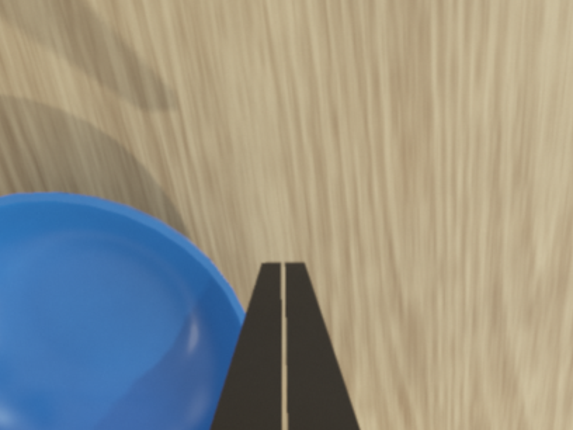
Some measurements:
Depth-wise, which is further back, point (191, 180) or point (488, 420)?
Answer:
It's point (488, 420).
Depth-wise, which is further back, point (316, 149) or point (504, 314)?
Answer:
It's point (504, 314).
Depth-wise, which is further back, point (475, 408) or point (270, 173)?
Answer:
It's point (475, 408).
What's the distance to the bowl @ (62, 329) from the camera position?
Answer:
It's about 8.6 inches away.
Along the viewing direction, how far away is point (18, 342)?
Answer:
Approximately 8.6 inches.
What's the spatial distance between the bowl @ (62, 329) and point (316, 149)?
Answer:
About 5.4 inches.
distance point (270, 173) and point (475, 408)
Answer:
6.4 inches
